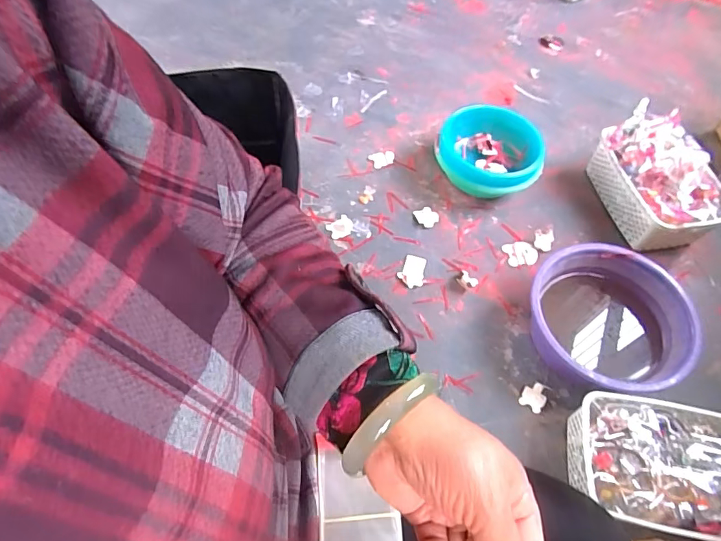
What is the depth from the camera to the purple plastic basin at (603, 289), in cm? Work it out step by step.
Opposite edges: (530, 319), (699, 319)
Physical size across the line of sight ≈ 31.8 cm
Apparent size = 699 − 530 = 169 px
Focal length ≈ 460 px
Distance = focal length × physical size ÷ apparent size = 460 × 31.8 ÷ 169 = 86.6 cm
